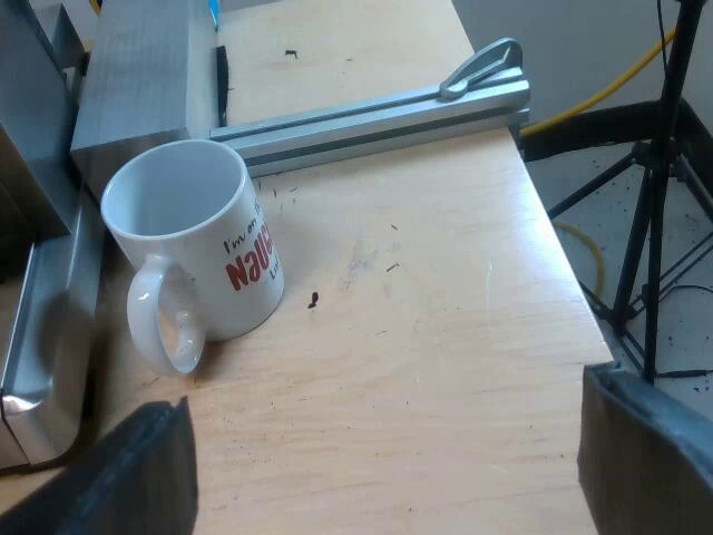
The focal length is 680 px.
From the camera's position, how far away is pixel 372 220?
0.47 m

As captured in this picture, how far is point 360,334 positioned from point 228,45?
371 millimetres

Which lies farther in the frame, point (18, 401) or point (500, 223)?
point (500, 223)

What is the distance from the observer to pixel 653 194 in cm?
98.5

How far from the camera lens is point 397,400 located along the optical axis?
1.233 ft

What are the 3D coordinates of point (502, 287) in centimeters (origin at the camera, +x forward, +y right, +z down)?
(41.8, 8.4, 0.4)

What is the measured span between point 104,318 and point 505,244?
26.4 centimetres

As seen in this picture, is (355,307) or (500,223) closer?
(355,307)

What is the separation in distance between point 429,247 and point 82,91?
0.26 metres

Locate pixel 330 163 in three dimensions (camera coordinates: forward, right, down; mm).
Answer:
(516, -27, -88)

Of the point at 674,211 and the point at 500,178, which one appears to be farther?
the point at 674,211

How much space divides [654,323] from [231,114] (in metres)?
0.80

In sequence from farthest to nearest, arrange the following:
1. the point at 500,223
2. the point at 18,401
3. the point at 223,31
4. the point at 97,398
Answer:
the point at 223,31
the point at 500,223
the point at 97,398
the point at 18,401

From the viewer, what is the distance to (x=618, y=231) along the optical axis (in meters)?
1.49

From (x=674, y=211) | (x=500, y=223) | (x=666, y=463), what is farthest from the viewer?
(x=674, y=211)

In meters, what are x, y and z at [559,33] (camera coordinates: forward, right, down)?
(1.360, 0.383, -0.487)

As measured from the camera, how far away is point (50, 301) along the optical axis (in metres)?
0.39

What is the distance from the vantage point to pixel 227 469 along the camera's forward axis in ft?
1.19

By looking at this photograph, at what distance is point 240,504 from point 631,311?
1030mm

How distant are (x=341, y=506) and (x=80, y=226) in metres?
0.24

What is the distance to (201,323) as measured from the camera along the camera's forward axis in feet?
1.30

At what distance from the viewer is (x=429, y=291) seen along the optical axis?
1.386 ft

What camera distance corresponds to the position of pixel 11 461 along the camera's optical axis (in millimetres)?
366
